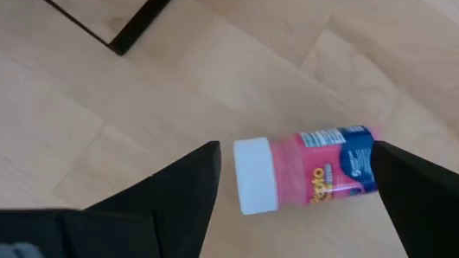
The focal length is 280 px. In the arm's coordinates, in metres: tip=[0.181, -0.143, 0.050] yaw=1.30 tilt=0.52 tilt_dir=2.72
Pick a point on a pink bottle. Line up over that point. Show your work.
Pink bottle: at (306, 169)
Where the gripper would land: (284, 150)
Gap right in the image ≈ 0.010 m
Gap up in the image ≈ -0.010 m
Image right, in the arm's axes = (cos(yaw), sin(yaw)) = (cos(1.30), sin(1.30)) = (0.267, 0.964)
Image up, in the arm's axes = (-sin(yaw), cos(yaw)) = (-0.964, 0.267)
Move = gap right · image right + gap up · image up = 0.010 · (0.267, 0.964) + (-0.010) · (-0.964, 0.267) = (0.012, 0.007) m
Goal = tip + move = (0.181, -0.143) + (0.012, 0.007) = (0.193, -0.136) m
Distance to move = √(0.012² + 0.007²) = 0.014 m
Already lined up (within 0.02 m)? 0.014 < 0.02, so yes
